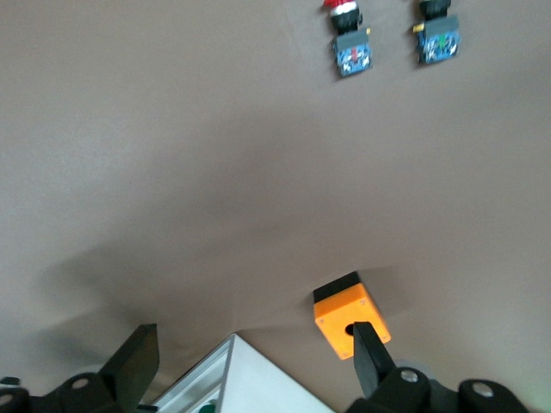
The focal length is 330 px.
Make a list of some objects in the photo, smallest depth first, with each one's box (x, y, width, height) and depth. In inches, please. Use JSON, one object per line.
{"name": "small toy figure", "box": [412, 0, 49, 64], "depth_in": 13.1}
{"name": "small toy figure", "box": [324, 0, 47, 77], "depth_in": 13.4}
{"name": "orange block", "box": [314, 273, 77, 87], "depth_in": 16.6}

